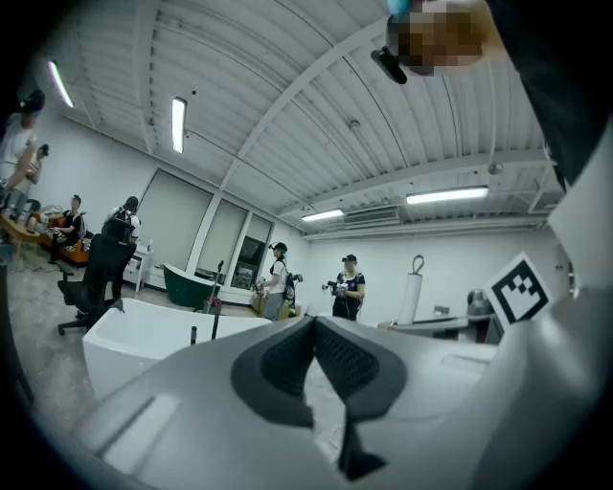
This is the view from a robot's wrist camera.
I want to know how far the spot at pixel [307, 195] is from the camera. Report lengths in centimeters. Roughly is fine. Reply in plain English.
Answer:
The spot at pixel [307, 195] lies at roughly 308 cm from the camera.
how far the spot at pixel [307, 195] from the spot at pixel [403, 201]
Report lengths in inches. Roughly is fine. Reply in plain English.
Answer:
Taking depth into account, the spot at pixel [307, 195] and the spot at pixel [403, 201] are 76 in apart.
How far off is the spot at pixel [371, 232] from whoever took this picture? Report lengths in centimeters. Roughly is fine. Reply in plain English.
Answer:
The range from the camera to the spot at pixel [371, 232] is 311 cm.
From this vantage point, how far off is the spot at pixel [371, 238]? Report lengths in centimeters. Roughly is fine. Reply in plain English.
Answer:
The camera is separated from the spot at pixel [371, 238] by 347 cm.
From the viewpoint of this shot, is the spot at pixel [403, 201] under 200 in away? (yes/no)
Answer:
yes
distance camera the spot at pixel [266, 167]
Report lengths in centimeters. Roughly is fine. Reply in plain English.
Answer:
In camera coordinates, the spot at pixel [266, 167] has a depth of 242 cm.
